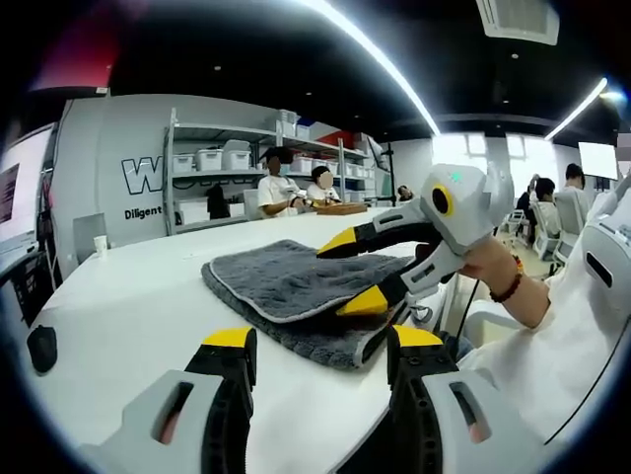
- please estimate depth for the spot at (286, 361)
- Approximately 16 cm.
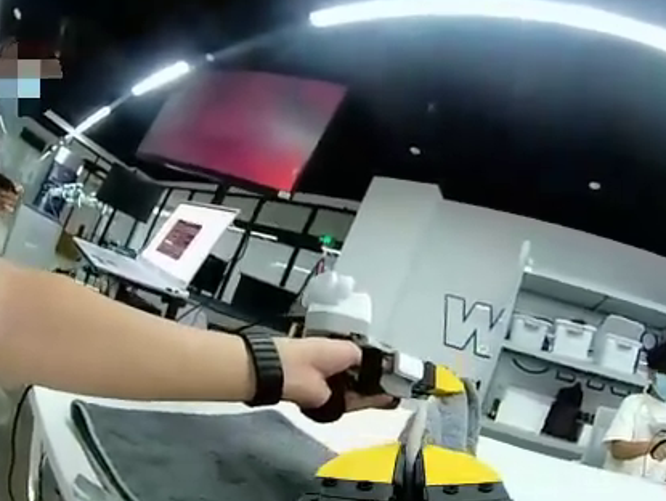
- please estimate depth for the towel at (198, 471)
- Approximately 25 cm.
